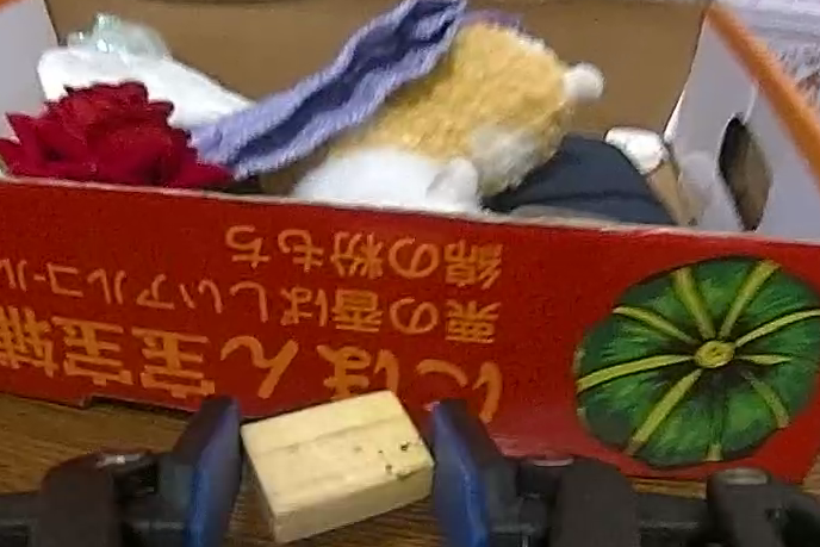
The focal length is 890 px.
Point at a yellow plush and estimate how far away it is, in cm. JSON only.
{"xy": [490, 115], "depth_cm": 25.9}
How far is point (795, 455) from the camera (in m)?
0.19
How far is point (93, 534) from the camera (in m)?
0.08
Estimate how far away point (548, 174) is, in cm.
28.6
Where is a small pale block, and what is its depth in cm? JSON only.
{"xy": [337, 464], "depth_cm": 13.8}
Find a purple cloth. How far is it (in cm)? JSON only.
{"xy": [278, 130], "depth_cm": 24.5}
